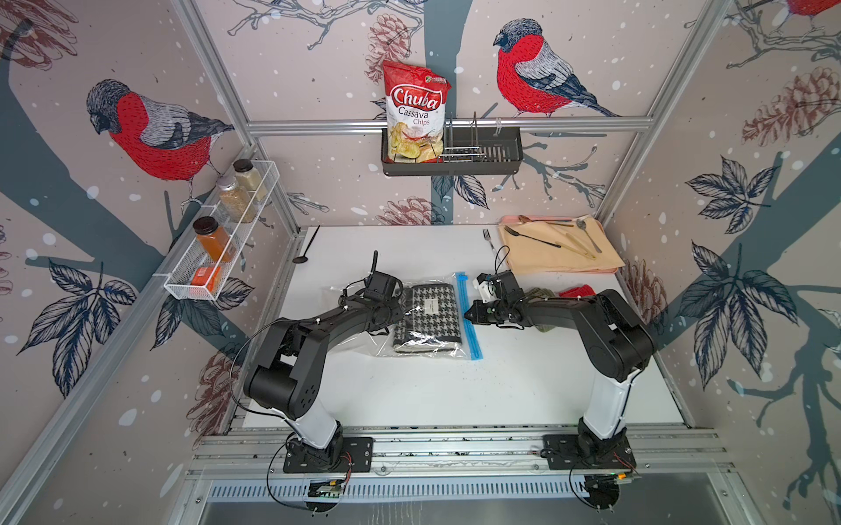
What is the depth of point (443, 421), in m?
0.801
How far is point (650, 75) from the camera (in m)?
0.867
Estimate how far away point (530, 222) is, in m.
1.237
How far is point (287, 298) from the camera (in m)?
1.041
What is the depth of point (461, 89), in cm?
91.2
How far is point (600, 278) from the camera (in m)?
1.088
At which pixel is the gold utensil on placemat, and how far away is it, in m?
(584, 250), 1.152 m
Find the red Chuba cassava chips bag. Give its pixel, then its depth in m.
(415, 96), 0.797 m
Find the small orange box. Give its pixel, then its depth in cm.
(205, 276), 68.3 cm
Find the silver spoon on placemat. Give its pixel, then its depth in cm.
(581, 223), 122.9 cm
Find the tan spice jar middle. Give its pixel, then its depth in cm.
(237, 201), 76.1 cm
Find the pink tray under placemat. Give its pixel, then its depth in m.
(504, 221), 1.254 m
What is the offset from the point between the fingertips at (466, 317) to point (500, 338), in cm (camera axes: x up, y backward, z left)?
-4.9, 5.5, -9.3
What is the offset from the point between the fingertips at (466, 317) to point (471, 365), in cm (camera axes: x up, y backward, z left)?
-11.1, 10.1, -0.4
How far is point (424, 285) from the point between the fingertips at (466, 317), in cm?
16.5
